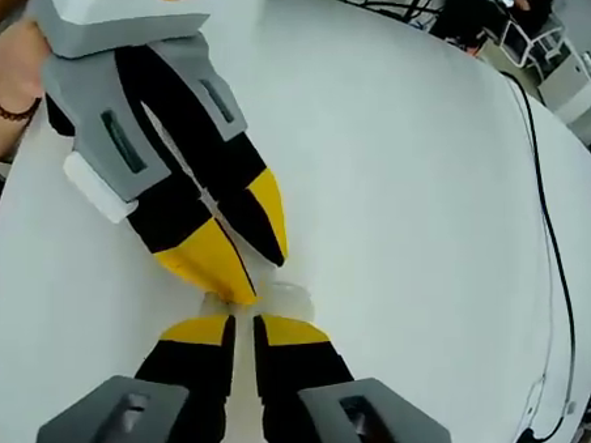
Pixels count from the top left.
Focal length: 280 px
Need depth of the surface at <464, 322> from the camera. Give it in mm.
It's about 187 millimeters away.
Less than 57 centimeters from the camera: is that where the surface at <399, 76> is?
Yes.
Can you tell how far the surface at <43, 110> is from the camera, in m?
The camera is 0.148 meters from the surface at <43, 110>.
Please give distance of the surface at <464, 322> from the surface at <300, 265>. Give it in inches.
It's about 6.0 inches.
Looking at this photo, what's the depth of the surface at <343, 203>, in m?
Approximately 0.185 meters.
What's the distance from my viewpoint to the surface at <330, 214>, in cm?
Roughly 18.0 centimeters from the viewpoint.
